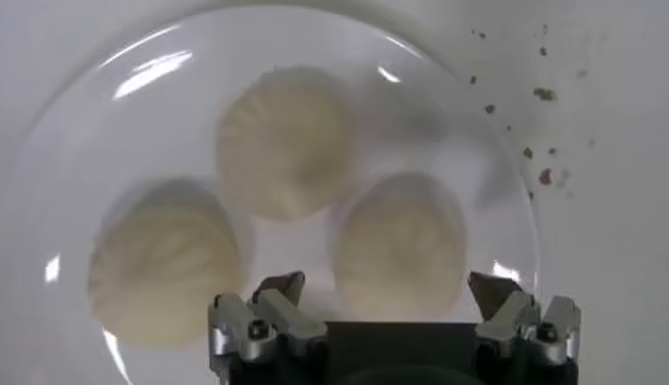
Give me the range from the camera to the plate @ x=69, y=104. Measure in m. Answer in JSON.

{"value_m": 0.255}

Estimate the true distance between the spot at pixel x=613, y=331 and the spot at pixel x=161, y=356. Measure in m. Answer in JSON.

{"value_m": 0.292}

Less than 0.7 metres from the camera: is that where the spot at pixel x=75, y=336 is? Answer in JSON.

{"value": true}

